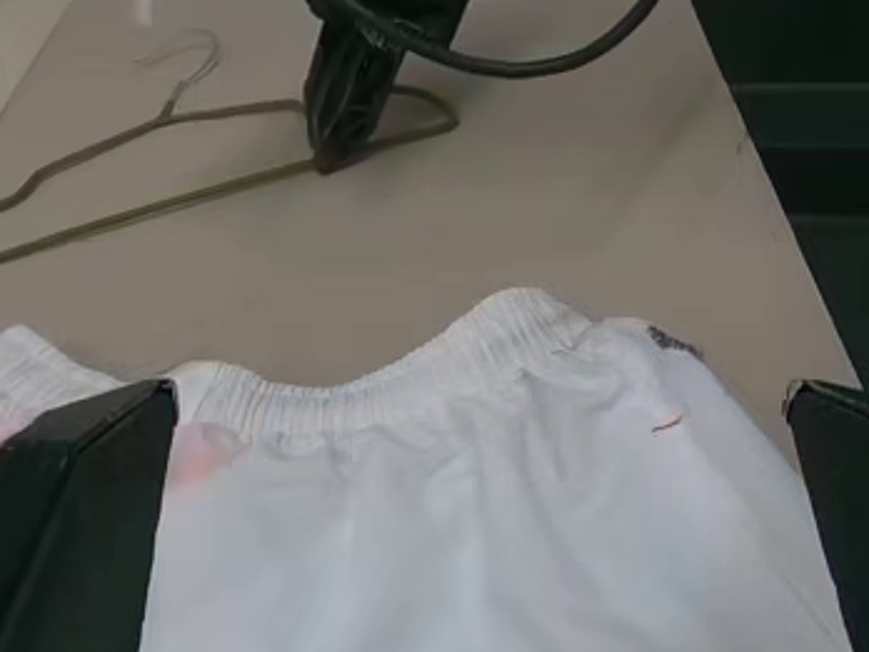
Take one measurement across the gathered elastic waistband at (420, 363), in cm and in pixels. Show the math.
Real size ≈ 12.5 cm
Edge pixels: (194, 416), (591, 324)
Size in pixels = √((591 − 194)² + (416 − 324)²) = 408 px
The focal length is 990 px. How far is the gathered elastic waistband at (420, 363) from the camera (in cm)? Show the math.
Depth = focal length × real size / size in pixels = 990 × 12.5 / 408 = 30.3 cm
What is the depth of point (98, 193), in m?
0.458
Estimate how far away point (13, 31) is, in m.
0.649
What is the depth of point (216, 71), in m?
0.529
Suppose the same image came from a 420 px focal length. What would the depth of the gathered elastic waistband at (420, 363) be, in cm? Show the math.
Depth = focal length × real size / size in pixels = 420 × 12.5 / 408 = 12.9 cm
